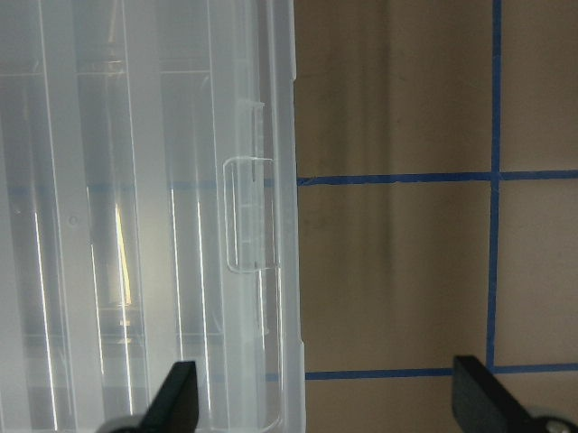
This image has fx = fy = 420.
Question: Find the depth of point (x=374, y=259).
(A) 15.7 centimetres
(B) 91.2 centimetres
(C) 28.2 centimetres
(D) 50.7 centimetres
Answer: D

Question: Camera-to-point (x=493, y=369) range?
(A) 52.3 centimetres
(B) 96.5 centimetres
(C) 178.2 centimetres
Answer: A

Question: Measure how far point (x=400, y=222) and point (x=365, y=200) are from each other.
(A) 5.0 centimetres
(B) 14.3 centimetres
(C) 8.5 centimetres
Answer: A

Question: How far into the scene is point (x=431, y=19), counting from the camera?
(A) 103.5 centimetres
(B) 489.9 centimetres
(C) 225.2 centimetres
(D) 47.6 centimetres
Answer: D

